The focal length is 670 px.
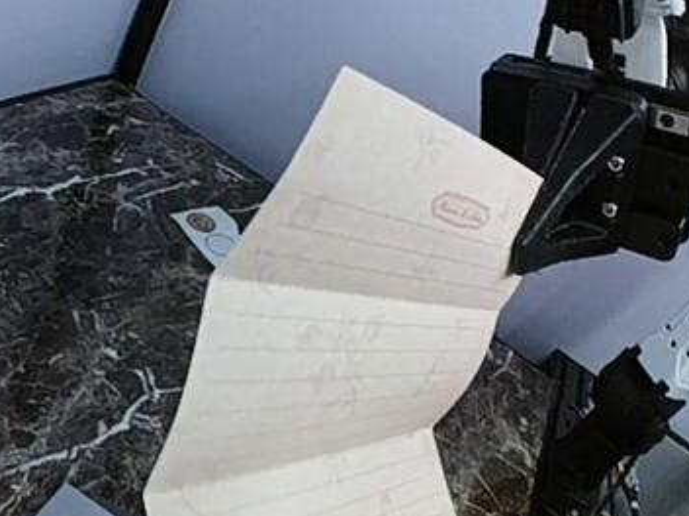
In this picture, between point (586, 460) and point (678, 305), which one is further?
point (678, 305)

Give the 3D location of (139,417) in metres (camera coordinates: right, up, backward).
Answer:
(-0.149, -0.118, -0.468)

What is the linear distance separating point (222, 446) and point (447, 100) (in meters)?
0.697

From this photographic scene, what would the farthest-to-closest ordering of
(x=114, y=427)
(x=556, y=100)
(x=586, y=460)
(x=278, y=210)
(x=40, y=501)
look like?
1. (x=586, y=460)
2. (x=114, y=427)
3. (x=40, y=501)
4. (x=556, y=100)
5. (x=278, y=210)

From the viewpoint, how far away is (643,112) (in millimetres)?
239

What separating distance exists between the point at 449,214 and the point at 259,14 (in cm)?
74.7

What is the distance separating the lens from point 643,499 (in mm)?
692

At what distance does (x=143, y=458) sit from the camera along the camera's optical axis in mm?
442

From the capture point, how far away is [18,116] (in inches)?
26.91

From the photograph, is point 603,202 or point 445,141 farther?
point 603,202

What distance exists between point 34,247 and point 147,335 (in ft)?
0.430

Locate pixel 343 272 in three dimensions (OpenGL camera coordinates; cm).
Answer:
(0.0, -0.4, -16.9)

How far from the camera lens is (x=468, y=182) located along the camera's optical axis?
0.183m

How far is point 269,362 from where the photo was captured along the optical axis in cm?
16.5

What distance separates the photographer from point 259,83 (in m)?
0.883

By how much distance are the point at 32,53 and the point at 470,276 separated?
709 mm

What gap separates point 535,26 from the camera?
0.733m

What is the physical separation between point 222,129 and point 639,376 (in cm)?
63.6

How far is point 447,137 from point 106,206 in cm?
53.9

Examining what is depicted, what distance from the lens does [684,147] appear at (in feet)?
0.818

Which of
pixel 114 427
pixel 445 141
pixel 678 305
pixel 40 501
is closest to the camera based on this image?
pixel 445 141

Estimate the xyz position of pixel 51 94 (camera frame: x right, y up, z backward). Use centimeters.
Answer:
(-35.5, 20.1, -75.1)

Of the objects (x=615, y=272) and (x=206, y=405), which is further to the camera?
(x=615, y=272)
